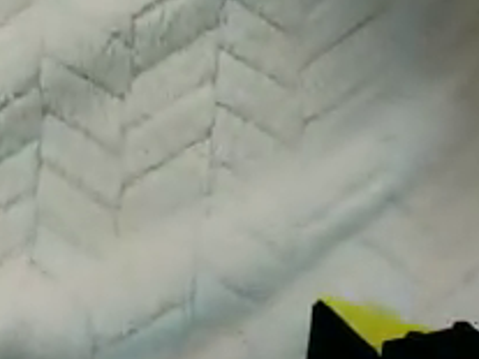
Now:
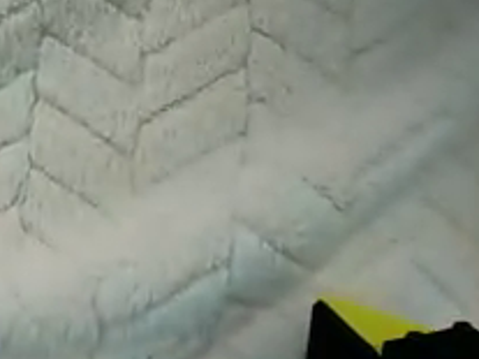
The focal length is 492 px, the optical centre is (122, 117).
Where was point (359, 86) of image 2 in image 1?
[307, 150]
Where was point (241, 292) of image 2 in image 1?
[204, 319]
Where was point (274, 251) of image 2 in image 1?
[228, 288]
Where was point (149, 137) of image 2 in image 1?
[131, 196]
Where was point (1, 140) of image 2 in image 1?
[12, 197]
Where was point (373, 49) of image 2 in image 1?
[322, 117]
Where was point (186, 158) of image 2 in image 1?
[159, 212]
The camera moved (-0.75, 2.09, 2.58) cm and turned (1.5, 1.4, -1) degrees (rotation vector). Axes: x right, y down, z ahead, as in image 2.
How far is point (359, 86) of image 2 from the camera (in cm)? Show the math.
In image 1: (307, 150)
Lens distortion: too large to triangulate
Depth ≈ 10.7 cm
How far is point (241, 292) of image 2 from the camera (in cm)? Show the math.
In image 1: (204, 319)
Lens distortion: too large to triangulate
Depth ≈ 10.8 cm
